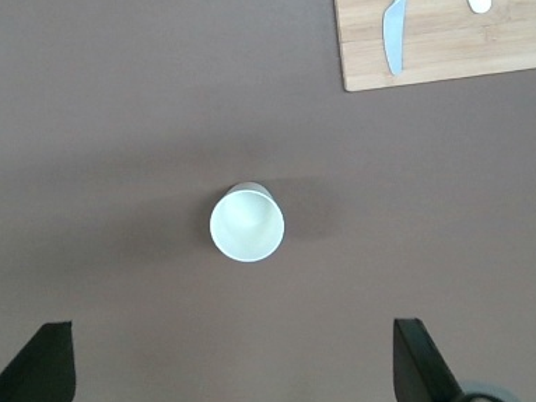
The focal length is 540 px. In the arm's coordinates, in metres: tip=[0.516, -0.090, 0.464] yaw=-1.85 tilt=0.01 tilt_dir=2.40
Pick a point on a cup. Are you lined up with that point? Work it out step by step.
Cup: pixel (245, 220)
Going straight down, the gripper lands at: (258, 130)
Gap right in the image ≈ -0.014 m
Gap up in the image ≈ -0.087 m
Image right, in the arm's axes = (cos(yaw), sin(yaw)) = (cos(-1.85), sin(-1.85)) = (-0.276, -0.961)
Image up, in the arm's axes = (-sin(yaw), cos(yaw)) = (0.961, -0.276)
Move = gap right × image right + gap up × image up = -0.014 × (-0.276, -0.961) + (-0.087) × (0.961, -0.276) = (-0.080, 0.037) m
Target = tip + move = (0.516, -0.090) + (-0.080, 0.037) = (0.436, -0.053) m
Distance to move = √((-0.080)² + 0.037²) = 0.088 m
Lined up (within 0.02 m)? 0.088 ≥ 0.02, so no
